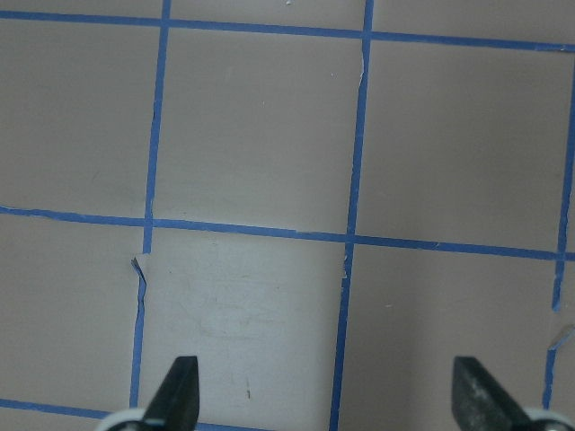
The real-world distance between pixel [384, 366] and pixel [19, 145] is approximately 512 millimeters.
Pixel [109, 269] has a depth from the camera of 498 millimeters.
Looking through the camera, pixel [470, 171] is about 479 millimeters away.
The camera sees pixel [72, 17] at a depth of 500 millimeters.
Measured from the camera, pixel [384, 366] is 484 millimeters away.
